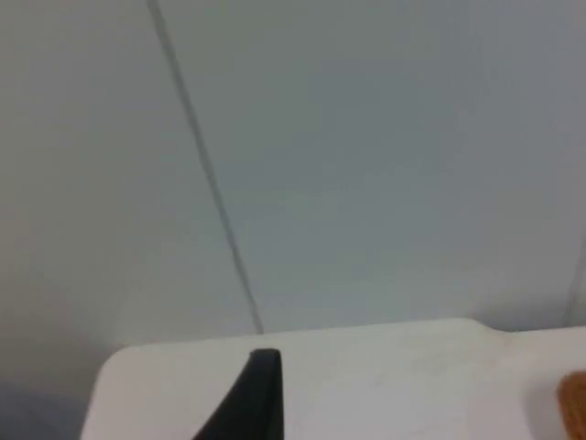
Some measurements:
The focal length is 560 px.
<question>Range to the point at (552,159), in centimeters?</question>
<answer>The camera is 57.1 cm from the point at (552,159).</answer>
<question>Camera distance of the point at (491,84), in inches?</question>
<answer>Looks like 20.1 in.</answer>
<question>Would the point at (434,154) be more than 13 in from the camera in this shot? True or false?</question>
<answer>True.</answer>
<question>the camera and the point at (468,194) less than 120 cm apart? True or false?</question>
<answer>True.</answer>
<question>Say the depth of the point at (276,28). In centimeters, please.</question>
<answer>Its depth is about 46.1 cm.</answer>
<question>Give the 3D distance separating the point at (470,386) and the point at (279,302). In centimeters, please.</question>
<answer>It's about 24.7 cm.</answer>
